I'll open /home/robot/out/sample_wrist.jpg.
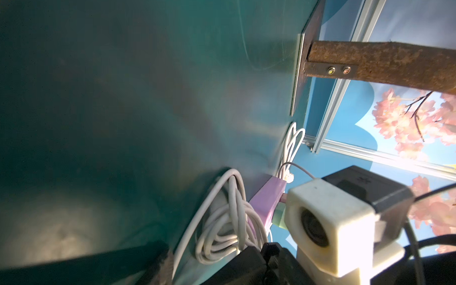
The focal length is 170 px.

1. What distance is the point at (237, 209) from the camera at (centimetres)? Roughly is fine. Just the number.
13
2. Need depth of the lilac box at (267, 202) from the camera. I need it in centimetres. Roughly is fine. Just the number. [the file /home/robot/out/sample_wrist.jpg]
25
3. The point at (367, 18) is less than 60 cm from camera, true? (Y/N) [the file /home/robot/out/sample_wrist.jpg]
Y.
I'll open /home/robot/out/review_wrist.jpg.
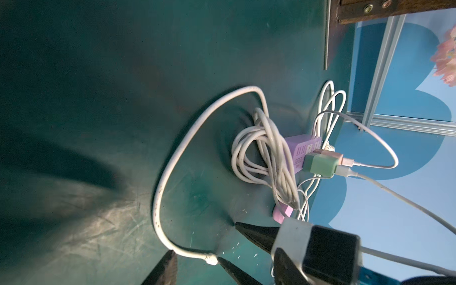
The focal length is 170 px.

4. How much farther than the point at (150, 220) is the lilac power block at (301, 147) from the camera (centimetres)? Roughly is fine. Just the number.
14
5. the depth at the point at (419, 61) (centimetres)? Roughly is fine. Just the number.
50
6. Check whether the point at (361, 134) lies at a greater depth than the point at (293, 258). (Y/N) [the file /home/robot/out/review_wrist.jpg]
Y.
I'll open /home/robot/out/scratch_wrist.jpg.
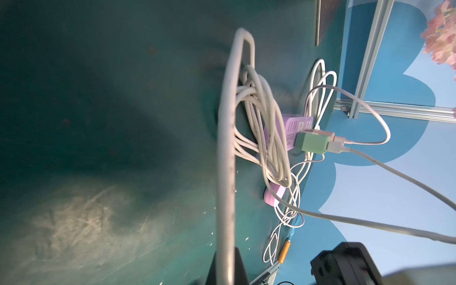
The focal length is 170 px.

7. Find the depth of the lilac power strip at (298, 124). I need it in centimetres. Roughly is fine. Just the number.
27
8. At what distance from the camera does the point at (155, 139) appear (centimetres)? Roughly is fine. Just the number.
11
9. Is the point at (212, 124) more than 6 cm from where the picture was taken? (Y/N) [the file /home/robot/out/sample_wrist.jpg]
Y.
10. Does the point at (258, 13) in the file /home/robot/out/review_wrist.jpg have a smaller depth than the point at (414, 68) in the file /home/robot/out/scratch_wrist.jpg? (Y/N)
Y.
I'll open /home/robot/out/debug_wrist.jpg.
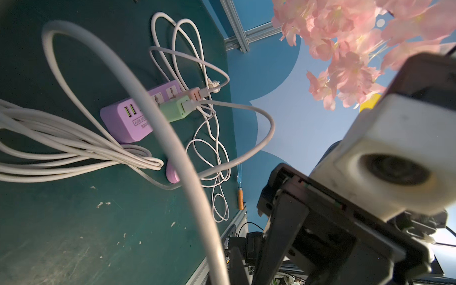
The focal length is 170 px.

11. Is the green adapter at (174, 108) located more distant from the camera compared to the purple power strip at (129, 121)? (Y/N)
Y.
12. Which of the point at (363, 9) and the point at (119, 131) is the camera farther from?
point at (119, 131)
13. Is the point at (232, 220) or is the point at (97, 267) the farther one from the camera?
point at (232, 220)
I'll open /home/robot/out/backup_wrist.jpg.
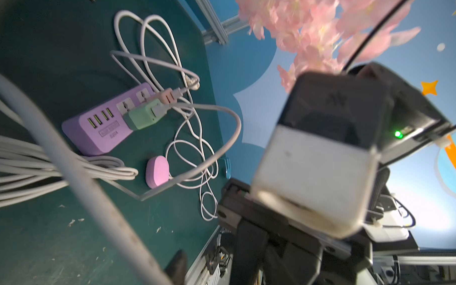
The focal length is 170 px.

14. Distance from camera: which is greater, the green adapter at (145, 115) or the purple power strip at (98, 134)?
green adapter
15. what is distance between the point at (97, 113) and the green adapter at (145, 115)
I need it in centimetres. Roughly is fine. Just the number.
5
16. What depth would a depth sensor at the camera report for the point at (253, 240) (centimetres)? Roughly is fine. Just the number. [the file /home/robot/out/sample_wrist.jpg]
16
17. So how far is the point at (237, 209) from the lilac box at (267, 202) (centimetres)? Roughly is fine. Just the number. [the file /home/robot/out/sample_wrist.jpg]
13
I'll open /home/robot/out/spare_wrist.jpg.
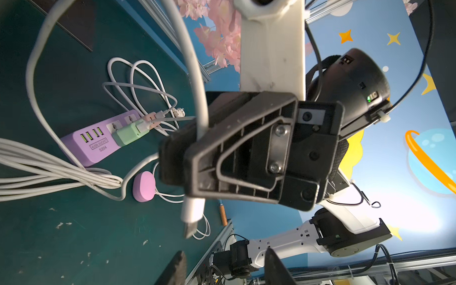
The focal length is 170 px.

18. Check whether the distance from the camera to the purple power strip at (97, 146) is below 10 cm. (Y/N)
N.
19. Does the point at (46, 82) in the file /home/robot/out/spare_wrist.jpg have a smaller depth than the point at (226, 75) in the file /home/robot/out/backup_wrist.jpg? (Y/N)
Y.
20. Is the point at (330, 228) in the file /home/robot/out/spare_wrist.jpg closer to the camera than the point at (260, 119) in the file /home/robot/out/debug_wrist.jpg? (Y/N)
Y.
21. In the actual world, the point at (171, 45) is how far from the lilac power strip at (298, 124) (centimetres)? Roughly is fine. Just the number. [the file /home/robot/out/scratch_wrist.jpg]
22
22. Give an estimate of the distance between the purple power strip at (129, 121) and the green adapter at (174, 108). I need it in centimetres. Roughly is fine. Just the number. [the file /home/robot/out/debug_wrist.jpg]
6
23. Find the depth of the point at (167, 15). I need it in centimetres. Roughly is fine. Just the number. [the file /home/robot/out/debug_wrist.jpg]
36
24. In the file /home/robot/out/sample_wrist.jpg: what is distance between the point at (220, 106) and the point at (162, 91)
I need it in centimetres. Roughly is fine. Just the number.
4
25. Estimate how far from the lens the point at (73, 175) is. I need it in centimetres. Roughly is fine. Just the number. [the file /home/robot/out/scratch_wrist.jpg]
8
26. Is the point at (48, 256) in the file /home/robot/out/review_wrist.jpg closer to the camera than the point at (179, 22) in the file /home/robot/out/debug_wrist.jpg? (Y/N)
Y.
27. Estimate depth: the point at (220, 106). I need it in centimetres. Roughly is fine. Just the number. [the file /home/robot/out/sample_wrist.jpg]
10
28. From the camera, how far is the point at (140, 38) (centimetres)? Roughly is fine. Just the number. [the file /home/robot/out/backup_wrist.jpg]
35
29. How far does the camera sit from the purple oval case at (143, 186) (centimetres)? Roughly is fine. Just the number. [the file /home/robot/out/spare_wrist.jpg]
32
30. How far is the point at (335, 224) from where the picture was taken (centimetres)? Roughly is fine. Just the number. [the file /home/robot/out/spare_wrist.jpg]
37
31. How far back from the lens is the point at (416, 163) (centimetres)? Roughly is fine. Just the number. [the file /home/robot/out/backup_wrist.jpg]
63
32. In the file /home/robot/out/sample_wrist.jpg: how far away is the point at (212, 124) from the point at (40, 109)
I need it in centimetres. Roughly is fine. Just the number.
7
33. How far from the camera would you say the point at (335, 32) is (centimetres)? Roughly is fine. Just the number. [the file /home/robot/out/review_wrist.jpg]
33
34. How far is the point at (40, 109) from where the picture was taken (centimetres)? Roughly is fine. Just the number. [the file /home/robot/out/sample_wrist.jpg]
4
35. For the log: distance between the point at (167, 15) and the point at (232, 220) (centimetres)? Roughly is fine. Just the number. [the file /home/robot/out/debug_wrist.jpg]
60
